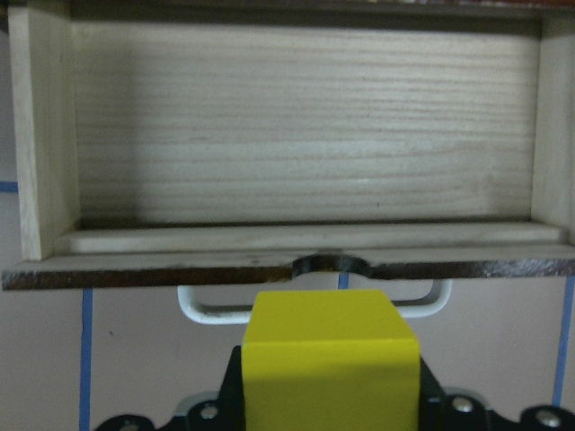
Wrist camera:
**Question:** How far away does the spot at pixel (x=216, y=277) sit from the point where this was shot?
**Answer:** Around 22.1 centimetres

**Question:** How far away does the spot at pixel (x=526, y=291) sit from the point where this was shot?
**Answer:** Around 42.8 centimetres

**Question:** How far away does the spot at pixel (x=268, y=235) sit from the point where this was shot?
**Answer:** Around 24.2 centimetres

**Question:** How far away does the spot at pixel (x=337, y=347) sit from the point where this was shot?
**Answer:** Around 11.2 centimetres

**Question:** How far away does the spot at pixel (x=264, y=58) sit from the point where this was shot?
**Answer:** Around 26.7 centimetres

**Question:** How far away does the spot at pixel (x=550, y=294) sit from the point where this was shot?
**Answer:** Around 43.0 centimetres

